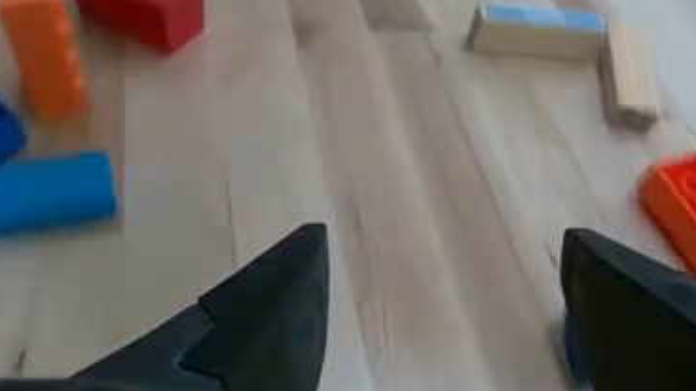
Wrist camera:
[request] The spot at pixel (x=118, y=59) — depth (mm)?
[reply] 311 millimetres.
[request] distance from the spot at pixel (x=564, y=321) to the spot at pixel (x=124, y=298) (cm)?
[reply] My estimate is 17.6 centimetres.
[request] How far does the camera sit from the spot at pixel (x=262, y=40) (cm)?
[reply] About 33.2 centimetres.
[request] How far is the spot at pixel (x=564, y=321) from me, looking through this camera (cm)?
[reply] 25.5 centimetres or so.
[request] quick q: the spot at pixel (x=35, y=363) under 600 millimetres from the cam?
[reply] Yes.
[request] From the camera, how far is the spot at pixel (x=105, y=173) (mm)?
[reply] It's about 257 millimetres away.
